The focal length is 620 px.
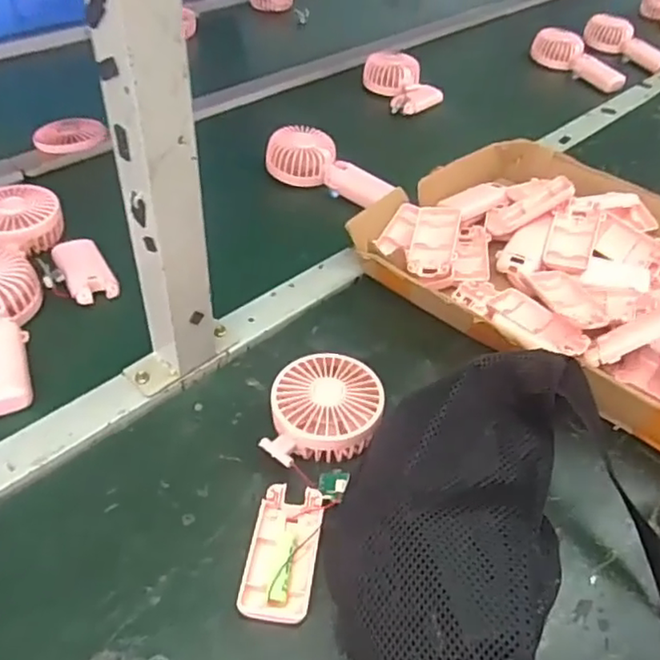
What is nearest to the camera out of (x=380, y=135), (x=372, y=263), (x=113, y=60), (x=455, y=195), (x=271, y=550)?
(x=113, y=60)

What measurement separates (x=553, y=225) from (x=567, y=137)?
339 millimetres

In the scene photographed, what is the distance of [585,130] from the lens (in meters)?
0.945

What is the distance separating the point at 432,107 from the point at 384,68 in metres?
0.100

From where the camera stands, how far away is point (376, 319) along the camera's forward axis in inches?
24.20

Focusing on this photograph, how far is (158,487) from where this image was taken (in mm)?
471

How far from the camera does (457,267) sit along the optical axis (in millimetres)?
681

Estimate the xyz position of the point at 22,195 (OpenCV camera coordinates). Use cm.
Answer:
(-33.0, -14.5, 66.5)

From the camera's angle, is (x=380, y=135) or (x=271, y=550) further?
(x=380, y=135)

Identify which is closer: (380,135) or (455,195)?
(455,195)

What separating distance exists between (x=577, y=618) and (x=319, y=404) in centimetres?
22.9

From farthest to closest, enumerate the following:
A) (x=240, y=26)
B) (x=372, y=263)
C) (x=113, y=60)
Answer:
(x=240, y=26) > (x=372, y=263) > (x=113, y=60)

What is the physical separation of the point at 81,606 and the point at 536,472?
0.314m

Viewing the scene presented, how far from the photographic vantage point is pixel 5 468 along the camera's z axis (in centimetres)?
46.8

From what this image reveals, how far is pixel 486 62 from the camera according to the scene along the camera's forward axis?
121.9cm

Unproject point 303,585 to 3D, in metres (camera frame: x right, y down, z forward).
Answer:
(-0.018, 0.170, 0.412)

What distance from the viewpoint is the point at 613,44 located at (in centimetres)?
124.8

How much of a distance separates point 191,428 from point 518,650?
29.9 centimetres

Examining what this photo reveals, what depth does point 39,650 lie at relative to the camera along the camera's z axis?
1.252 feet

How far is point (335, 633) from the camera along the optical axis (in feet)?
1.308

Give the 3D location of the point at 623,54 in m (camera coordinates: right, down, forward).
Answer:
(0.586, -0.549, 1.240)

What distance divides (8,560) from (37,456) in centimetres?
8.1

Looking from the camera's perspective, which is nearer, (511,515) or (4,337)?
(511,515)
